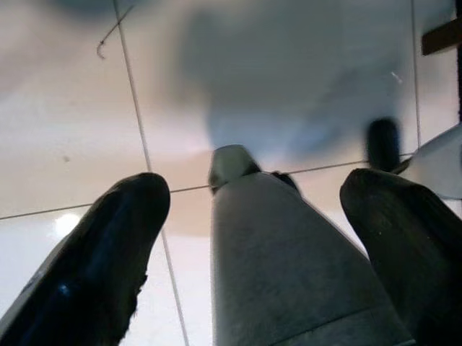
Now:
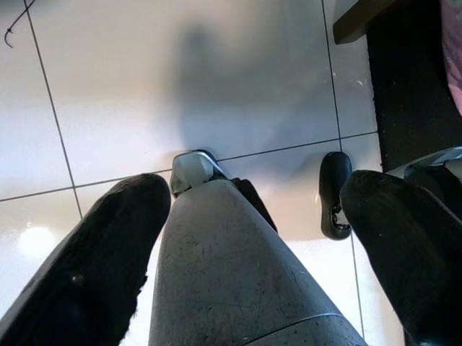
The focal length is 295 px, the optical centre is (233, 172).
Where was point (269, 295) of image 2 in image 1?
moved
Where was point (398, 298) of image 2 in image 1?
on the gripper
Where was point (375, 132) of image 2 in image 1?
hidden
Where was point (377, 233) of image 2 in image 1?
on the gripper
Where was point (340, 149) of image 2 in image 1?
hidden
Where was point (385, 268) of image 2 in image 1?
on the gripper
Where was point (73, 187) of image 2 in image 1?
hidden
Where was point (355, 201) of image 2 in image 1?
on the gripper
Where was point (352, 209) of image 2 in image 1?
on the gripper
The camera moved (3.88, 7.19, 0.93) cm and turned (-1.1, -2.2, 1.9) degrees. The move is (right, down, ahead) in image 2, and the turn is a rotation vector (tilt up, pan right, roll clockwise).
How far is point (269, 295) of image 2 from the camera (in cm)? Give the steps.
Match in image 1: it moved, so can't triangulate
Depth ≈ 10.8 cm
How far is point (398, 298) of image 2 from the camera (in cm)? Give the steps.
Match in image 1: it moves with the camera, so can't triangulate
Depth ≈ 7.6 cm
